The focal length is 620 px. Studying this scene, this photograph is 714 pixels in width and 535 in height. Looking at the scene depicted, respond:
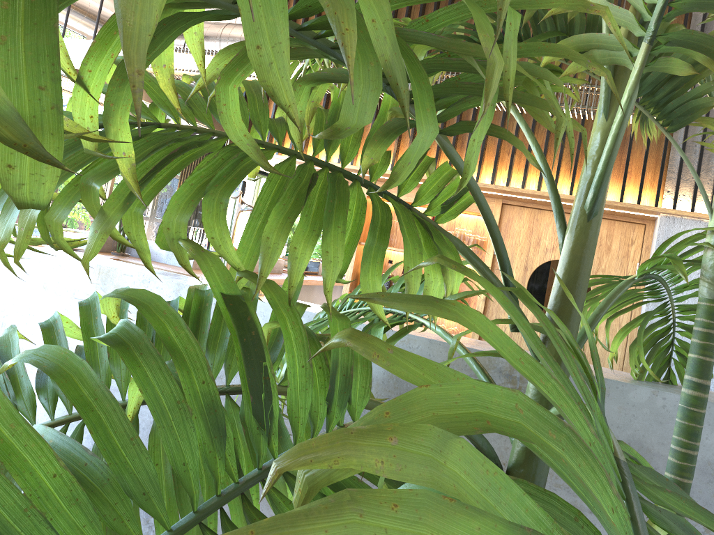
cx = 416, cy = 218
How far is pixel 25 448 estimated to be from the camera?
636mm

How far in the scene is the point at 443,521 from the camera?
10.8 inches

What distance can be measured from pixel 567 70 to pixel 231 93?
2.20ft

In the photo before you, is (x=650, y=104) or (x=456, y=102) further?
(x=650, y=104)

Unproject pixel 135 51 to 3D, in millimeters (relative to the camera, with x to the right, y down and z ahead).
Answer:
(-126, -75, 279)

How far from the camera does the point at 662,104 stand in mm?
1623

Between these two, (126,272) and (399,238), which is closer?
(126,272)

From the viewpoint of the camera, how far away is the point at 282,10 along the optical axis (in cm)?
41

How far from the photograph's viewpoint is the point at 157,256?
18.0 feet

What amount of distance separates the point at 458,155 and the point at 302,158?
0.31m

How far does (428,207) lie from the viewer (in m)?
1.24

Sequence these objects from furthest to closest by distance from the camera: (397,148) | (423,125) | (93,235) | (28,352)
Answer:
(397,148)
(93,235)
(28,352)
(423,125)

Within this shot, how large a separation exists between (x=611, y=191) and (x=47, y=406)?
3.35m

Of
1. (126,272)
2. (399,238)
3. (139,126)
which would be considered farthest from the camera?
(399,238)

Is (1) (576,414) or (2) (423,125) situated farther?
(2) (423,125)

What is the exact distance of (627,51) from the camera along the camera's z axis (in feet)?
2.30

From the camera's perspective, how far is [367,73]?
19.9 inches

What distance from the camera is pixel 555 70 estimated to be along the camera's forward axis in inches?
62.4

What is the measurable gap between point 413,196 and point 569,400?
13.7ft

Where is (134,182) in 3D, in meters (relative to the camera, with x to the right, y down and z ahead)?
(-0.35, -0.04, 0.78)

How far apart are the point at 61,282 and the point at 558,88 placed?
8.87ft

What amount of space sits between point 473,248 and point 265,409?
380 centimetres

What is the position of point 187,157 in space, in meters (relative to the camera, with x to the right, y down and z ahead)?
(-0.38, -0.10, 1.02)
